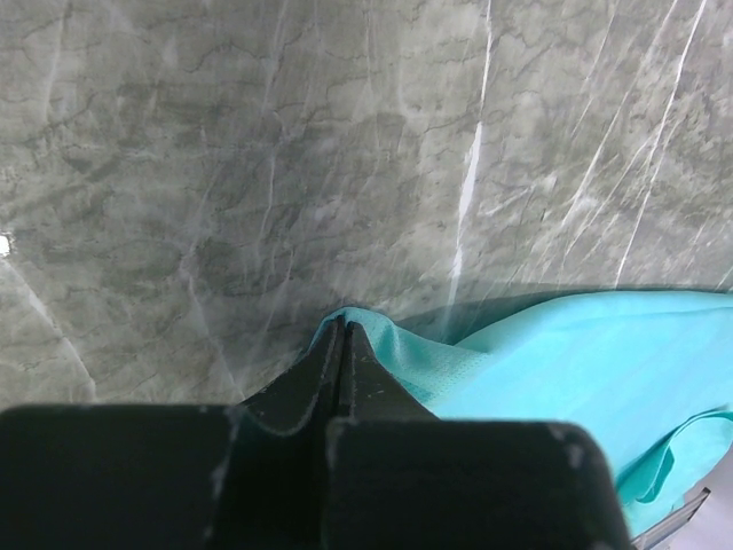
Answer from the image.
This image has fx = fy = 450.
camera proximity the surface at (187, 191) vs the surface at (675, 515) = surface at (187, 191)
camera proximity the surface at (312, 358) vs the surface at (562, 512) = surface at (562, 512)
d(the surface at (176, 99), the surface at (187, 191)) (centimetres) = 2.1
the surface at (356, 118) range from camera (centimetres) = 11.8
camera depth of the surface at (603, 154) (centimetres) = 17.3
